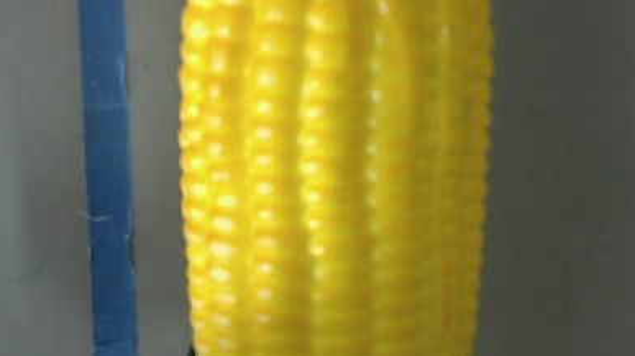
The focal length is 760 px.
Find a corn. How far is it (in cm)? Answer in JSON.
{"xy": [335, 22], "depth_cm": 10.5}
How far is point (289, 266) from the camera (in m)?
0.111
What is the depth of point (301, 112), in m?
0.107
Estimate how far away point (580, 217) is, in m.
0.185
